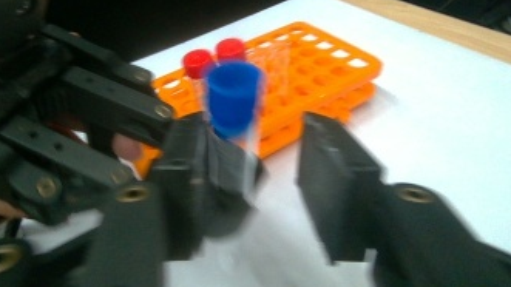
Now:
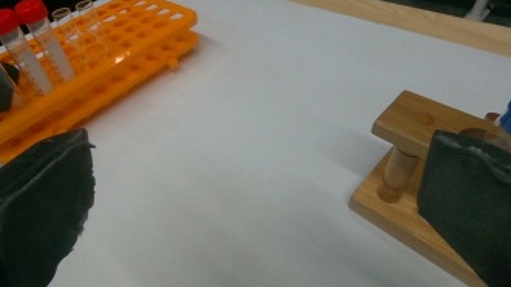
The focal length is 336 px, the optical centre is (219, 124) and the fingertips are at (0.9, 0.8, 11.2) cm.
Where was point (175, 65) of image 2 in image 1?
[345, 118]
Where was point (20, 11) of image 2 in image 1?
[222, 54]
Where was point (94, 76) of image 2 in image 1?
[269, 126]
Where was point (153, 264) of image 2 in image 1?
out of view
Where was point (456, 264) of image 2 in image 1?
out of view
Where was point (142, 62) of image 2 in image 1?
[313, 112]
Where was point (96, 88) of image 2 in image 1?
[262, 136]
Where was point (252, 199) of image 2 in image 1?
out of view
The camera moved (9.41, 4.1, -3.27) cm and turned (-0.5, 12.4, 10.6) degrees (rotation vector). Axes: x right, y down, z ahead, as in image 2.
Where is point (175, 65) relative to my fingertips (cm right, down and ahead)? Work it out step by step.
In image 1: (345, 118)
Lens distortion: small
Corrected for the turn = (345, 118) rotated by (0.5, -12.4, -10.6) degrees = (264, 100)
Shift in x = 264 - 175 = 89 px
Pixels from centre = 264 - 219 = 45 px
Depth = (focal length * move right - pixels from centre * move ahead) / shift = (336 * 9.41 - 45 * (-3.27)) / 89 = (3161.76 - (-147.15)) / 89 = 3308.91 / 89 = 37.2 cm
Right of the camera = (x - centre x) * depth / focal length = (175 - 219) * 37.2 / 336 = -4.9 cm
Down from the camera = (y - centre y) * depth / focal length = (65 - 124) * 37.2 / 336 = -6.5 cm
From the fingertips = (right, down, depth) - fingertips = (-4.9, -6.5, 37.2) - (0.9, 0.8, 11.2) = (-5.8, -7.3, 26.0) cm
Would the fingertips close on that exact spot? no
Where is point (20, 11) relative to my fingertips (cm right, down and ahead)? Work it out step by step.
In image 1: (222, 54)
Lens distortion: small
Corrected for the turn = (222, 54) rotated by (0.5, -12.4, -10.6) degrees = (135, 57)
Shift in x = 135 - 20 = 115 px
Pixels from centre = 135 - 219 = -84 px
Depth = (focal length * move right - pixels from centre * move ahead) / shift = (336 * 9.41 - (-84) * (-3.27)) / 115 = (3161.76 - 274.68) / 115 = 2887.08 / 115 = 25.1 cm
Right of the camera = (x - centre x) * depth / focal length = (20 - 219) * 25.1 / 336 = -14.9 cm
Down from the camera = (y - centre y) * depth / focal length = (11 - 124) * 25.1 / 336 = -8.4 cm
From the fingertips = (right, down, depth) - fingertips = (-14.9, -8.4, 25.1) - (0.9, 0.8, 11.2) = (-15.8, -9.2, 13.9) cm
Would the fingertips close on that exact spot? no
